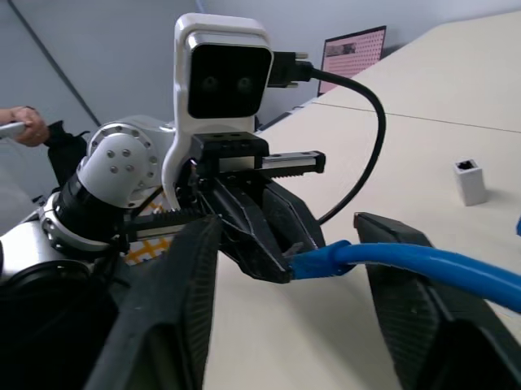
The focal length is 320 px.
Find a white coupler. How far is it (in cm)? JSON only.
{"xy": [470, 181], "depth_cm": 24.5}
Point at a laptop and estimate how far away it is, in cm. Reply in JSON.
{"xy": [352, 50], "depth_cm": 89.7}
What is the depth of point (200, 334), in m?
0.069
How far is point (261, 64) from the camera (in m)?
0.155
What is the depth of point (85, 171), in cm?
24.1
